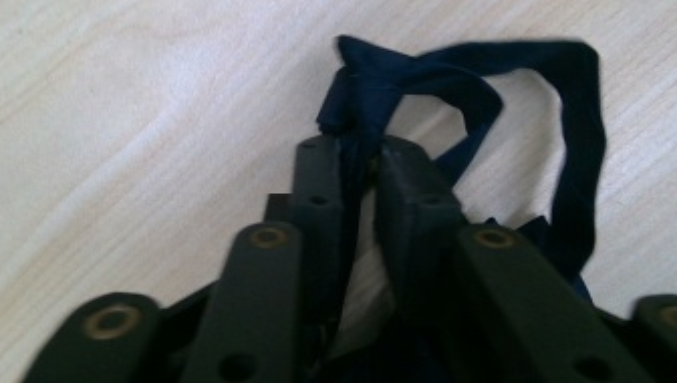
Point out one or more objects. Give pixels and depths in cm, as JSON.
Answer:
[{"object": "dark strap", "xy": [462, 91], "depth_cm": 9.5}]

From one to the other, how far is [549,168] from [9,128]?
145 mm

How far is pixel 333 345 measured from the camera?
0.11 m

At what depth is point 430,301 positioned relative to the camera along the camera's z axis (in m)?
0.08

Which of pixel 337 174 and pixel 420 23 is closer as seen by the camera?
pixel 337 174

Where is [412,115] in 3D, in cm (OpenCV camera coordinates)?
(1.7, -1.7, 10.1)

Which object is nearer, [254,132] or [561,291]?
[561,291]

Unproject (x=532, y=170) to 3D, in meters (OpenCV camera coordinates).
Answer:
(0.048, -0.005, 0.109)

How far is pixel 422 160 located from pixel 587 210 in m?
0.04

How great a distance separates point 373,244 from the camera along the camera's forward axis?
104mm

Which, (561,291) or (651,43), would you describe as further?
(651,43)

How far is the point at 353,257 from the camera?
0.10m

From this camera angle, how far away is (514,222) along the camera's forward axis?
0.11 m

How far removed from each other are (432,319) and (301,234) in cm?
3.1

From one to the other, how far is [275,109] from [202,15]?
0.104ft

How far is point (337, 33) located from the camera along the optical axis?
11.0cm

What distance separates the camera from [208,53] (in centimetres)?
11.2

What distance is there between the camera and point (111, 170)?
0.382 ft
